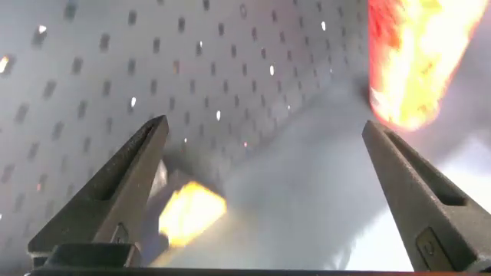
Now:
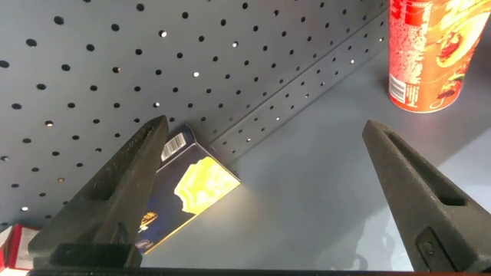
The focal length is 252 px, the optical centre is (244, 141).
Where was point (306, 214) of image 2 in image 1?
[295, 236]
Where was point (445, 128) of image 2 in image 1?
[426, 142]
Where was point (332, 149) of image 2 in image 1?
[317, 166]
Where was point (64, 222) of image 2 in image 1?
on the gripper
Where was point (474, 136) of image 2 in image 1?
[453, 150]
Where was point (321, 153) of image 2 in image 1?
[307, 170]
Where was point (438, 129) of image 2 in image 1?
[419, 144]
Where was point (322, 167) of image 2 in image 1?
[309, 185]
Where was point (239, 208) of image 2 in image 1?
[227, 231]
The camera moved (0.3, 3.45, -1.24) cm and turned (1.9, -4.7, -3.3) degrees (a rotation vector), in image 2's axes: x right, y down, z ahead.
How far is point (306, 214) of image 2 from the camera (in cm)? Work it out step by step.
Match in image 1: (295, 236)
Lens distortion: small
With the camera's turn undone = (295, 236) rotated by (-1.9, 4.7, 3.3) degrees = (312, 251)
Shift in y = 251 - 214 = 37 px
Pixels from centre = 251 - 141 = 110 px
Depth = (focal length * move down - pixels from centre * move ahead) / shift = (252 * 3.45 - 110 * (-1.24)) / 37 = (869.4 - (-136.4)) / 37 = 1005.8 / 37 = 27.2 cm
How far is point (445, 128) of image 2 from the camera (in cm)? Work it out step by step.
Match in image 1: (426, 142)
Lens distortion: small
With the camera's turn undone = (426, 142) rotated by (-1.9, 4.7, 3.3) degrees = (459, 163)
Shift in y = 163 - 128 = 35 px
Pixels from centre = 163 - 141 = 22 px
Depth = (focal length * move down - pixels from centre * move ahead) / shift = (252 * 3.45 - 22 * (-1.24)) / 35 = (869.4 - (-27.28)) / 35 = 896.68 / 35 = 25.6 cm
